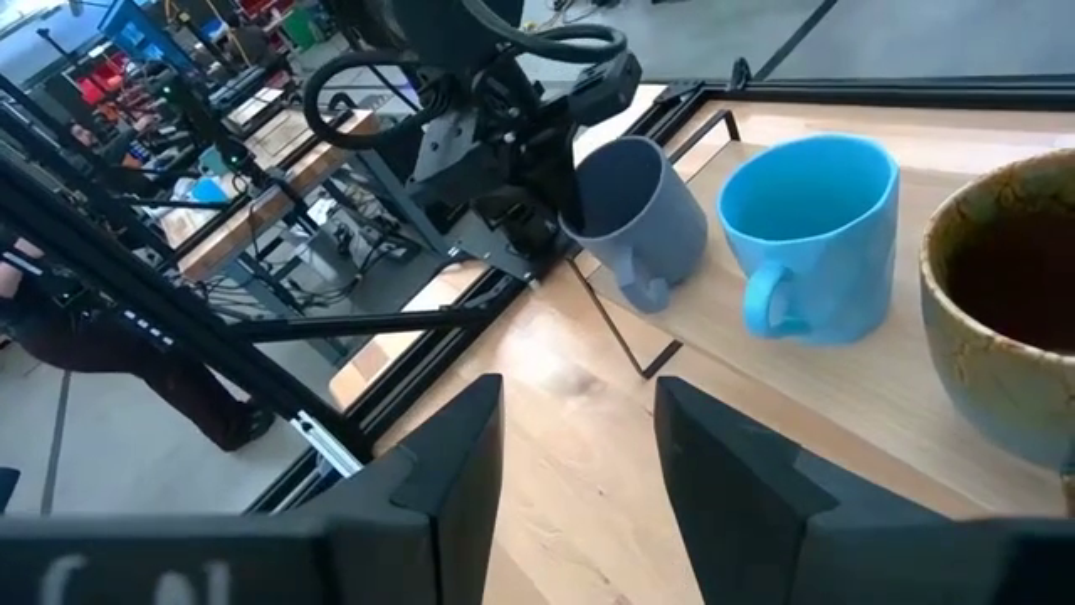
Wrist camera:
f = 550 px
The longest visible dimension of the light blue mug located at (808,212) is 12 cm.
The light blue mug located at (808,212) is roughly 8 cm across.
